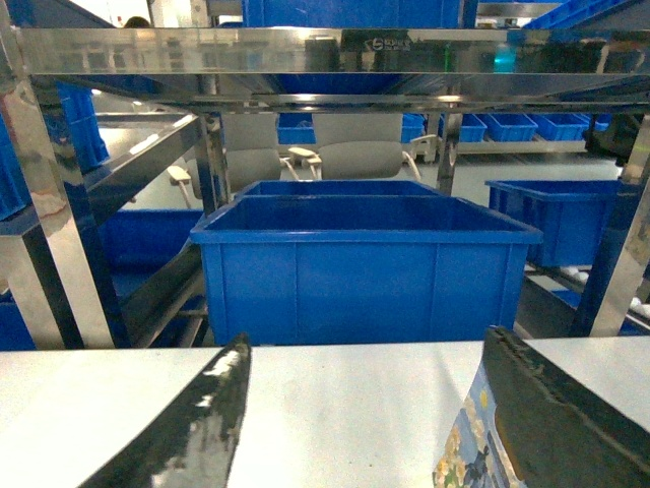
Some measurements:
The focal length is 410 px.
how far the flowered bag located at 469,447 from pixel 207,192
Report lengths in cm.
103.7 centimetres or so.
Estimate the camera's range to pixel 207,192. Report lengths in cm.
It's roughly 116.8 centimetres from the lens.
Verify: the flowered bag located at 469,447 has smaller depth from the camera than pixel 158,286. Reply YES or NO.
YES.
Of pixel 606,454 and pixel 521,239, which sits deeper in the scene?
Pixel 521,239 is further away.
